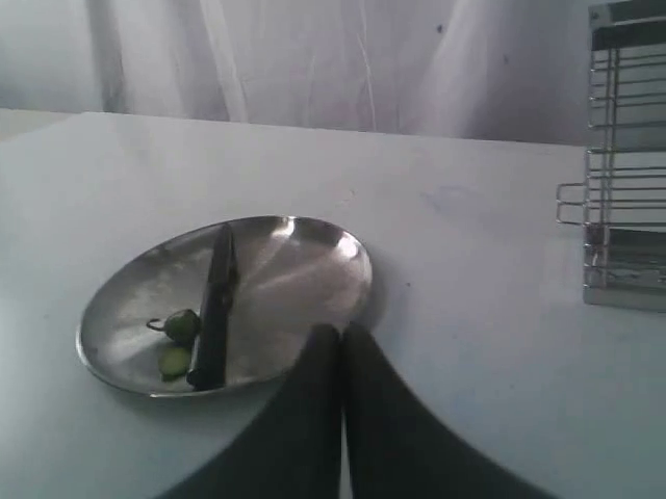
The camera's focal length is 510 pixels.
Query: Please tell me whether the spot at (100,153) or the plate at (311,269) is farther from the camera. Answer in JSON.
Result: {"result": "spot at (100,153)"}
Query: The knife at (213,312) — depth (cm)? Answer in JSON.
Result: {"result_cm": 42.5}
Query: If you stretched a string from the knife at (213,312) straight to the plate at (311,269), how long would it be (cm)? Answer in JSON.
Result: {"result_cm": 10.9}
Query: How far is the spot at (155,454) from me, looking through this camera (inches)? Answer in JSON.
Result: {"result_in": 13.1}
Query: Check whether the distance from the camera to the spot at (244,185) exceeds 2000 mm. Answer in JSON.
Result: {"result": false}
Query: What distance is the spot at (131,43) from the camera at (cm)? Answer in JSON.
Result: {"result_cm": 108.6}
